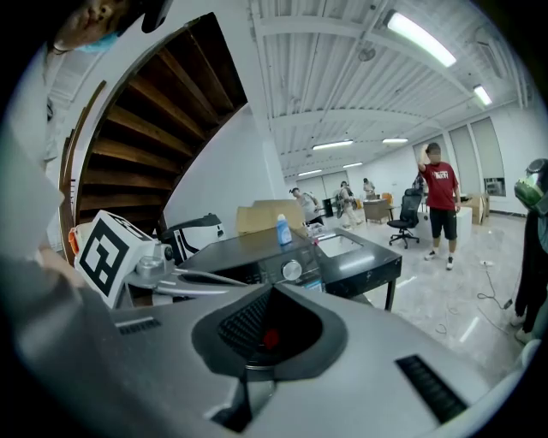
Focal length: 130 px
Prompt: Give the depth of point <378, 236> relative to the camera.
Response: 2.64 m

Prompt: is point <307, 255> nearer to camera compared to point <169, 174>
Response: yes

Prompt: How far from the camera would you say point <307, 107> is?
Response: 1.82 m

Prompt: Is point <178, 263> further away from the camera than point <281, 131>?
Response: no

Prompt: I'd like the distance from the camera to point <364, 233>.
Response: 3.14 m

